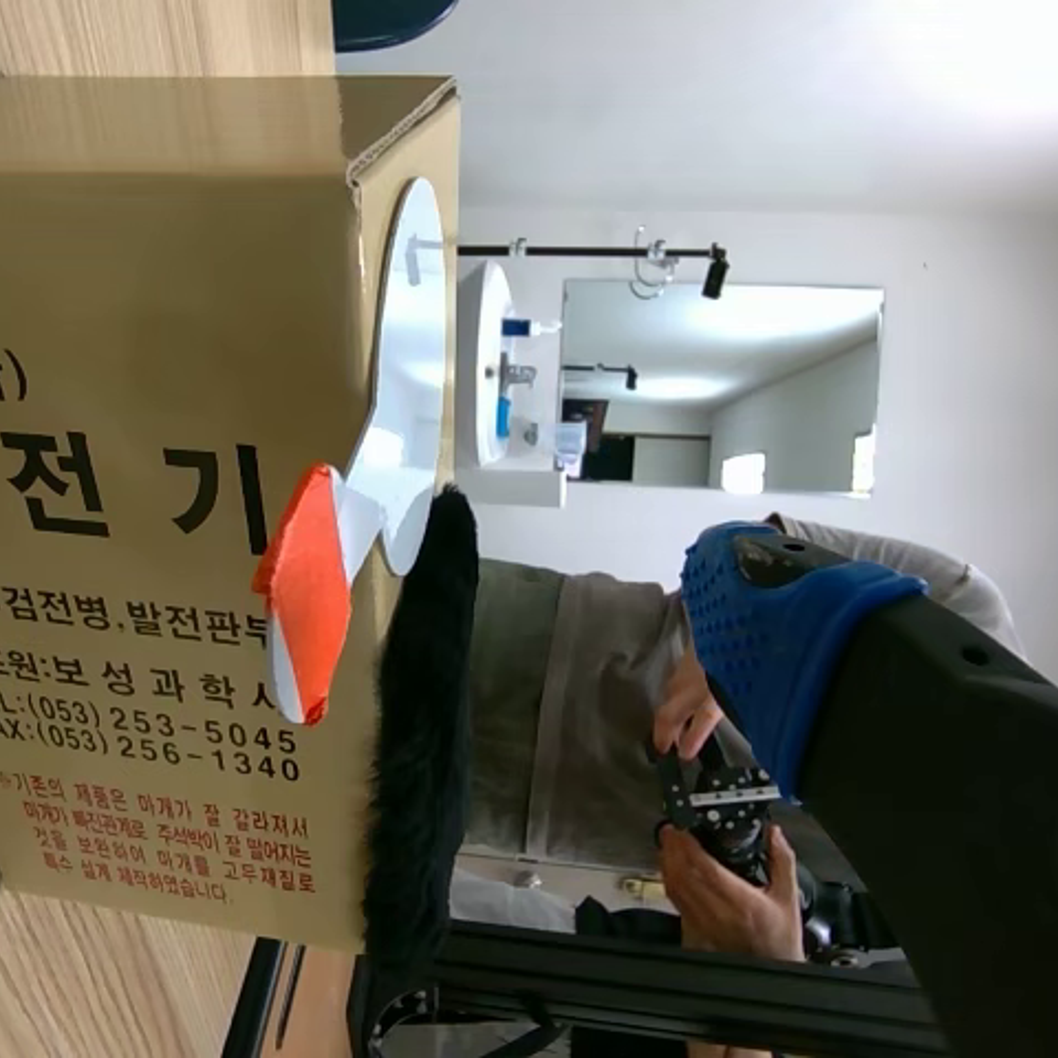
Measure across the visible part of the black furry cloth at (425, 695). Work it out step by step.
True span ≈ 10.3 cm
Edge pixels: (407, 974), (439, 497)
Span in the image = sqrt((439 - 407)^2 + (974 - 497)^2) = 478 px
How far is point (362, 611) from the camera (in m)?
0.144
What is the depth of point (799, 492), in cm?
241.0
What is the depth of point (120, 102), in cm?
16.2
